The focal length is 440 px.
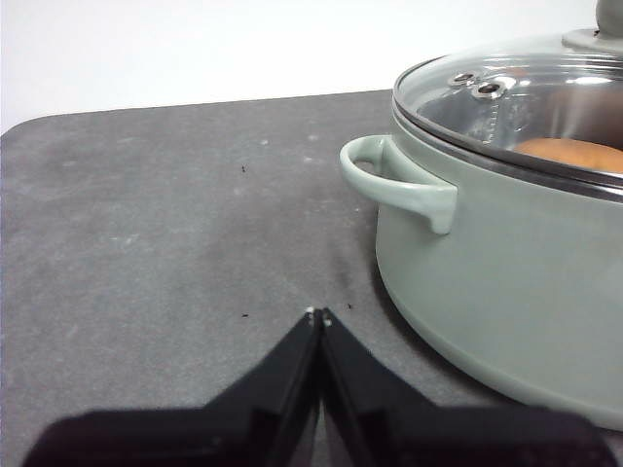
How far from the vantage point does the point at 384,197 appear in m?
0.198

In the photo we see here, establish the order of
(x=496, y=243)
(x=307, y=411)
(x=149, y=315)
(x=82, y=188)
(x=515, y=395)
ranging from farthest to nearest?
(x=82, y=188), (x=149, y=315), (x=515, y=395), (x=496, y=243), (x=307, y=411)

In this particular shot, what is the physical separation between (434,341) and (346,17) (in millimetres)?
620

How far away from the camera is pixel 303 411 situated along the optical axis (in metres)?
0.096

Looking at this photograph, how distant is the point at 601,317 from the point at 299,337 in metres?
0.130

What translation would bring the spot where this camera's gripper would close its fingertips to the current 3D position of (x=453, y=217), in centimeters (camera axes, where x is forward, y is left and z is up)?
(6.4, -6.0, 3.4)

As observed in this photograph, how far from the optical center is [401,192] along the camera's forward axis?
0.194m

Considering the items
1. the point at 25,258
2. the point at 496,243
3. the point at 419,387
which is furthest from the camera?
the point at 25,258

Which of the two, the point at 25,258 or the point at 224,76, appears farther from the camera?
the point at 224,76

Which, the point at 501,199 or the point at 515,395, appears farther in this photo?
the point at 515,395

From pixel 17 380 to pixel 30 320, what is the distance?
54 millimetres

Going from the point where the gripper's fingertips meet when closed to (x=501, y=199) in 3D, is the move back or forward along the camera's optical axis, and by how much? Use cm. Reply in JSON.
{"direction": "forward", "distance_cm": 4.5}

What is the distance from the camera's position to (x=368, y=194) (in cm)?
20.3

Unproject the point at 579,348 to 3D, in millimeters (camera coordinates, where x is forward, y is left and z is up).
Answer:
(182, -107, -47)

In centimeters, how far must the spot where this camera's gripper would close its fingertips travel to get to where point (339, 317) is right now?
16.8

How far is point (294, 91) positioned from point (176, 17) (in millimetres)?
213

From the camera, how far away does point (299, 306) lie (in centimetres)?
30.8

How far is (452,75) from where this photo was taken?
307 millimetres

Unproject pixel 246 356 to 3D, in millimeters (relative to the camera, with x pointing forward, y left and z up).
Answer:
(271, 44, -75)

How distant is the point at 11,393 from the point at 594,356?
300 millimetres

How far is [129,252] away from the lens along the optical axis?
1.220ft

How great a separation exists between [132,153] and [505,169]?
0.506 m

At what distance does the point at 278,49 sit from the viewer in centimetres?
72.2

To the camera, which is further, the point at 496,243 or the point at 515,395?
the point at 515,395

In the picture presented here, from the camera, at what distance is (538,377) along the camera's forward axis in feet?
0.655

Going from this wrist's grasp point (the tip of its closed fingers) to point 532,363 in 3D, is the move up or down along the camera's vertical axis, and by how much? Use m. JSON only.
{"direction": "down", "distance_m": 0.031}

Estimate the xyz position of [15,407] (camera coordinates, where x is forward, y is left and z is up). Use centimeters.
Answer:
(24.6, 16.9, -9.6)
